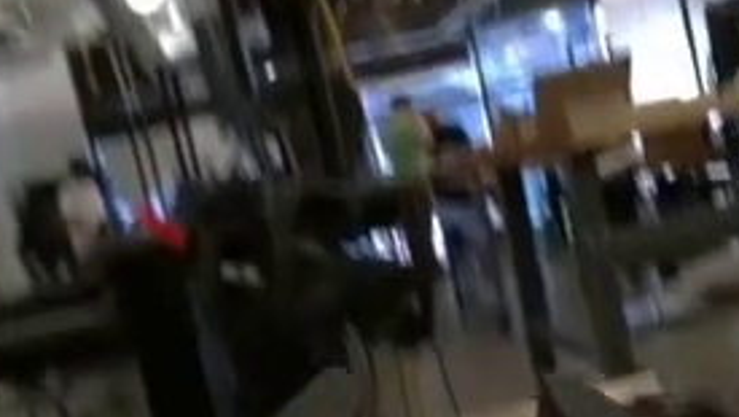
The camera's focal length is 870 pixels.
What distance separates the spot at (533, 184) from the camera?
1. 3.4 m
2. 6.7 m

1

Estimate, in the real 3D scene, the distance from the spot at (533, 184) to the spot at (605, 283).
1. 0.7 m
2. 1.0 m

2

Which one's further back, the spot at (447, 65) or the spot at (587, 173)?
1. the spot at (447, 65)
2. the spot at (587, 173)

1

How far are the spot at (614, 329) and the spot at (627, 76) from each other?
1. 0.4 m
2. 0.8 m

2

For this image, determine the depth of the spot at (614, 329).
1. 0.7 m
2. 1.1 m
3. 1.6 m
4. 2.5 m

4

